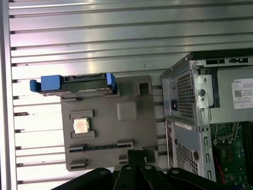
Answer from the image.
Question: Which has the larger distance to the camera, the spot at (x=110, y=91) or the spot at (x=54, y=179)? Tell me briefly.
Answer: That's the spot at (x=54, y=179).

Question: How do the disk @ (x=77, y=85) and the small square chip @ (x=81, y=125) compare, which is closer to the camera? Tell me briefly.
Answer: Should be the disk.

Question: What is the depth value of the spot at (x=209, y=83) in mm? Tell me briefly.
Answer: The depth is 210 millimeters.

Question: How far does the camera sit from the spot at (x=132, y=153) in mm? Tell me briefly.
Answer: About 155 millimeters from the camera.

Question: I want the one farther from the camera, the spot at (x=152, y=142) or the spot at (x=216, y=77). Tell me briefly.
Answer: I'd go with the spot at (x=152, y=142).

